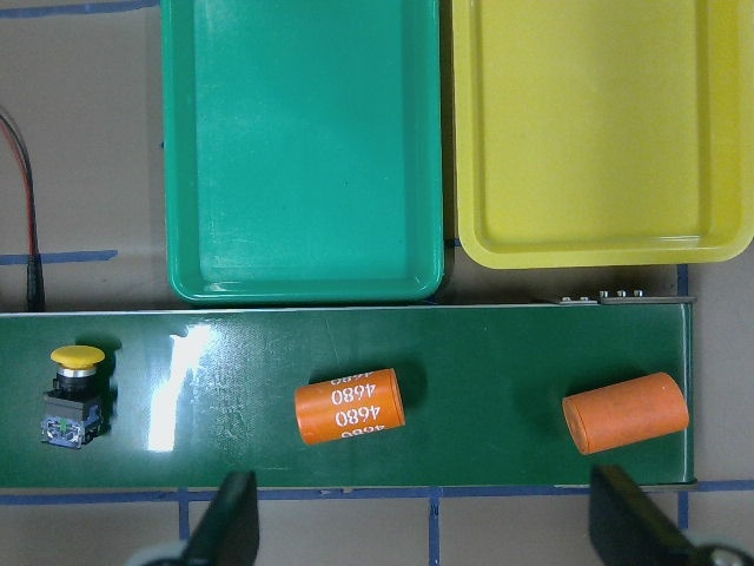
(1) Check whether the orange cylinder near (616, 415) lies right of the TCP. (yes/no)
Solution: Yes.
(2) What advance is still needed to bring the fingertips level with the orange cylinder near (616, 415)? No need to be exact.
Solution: 27 cm.
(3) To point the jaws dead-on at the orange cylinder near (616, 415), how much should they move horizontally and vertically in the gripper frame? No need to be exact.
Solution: 17 cm to the right / 8 cm down.
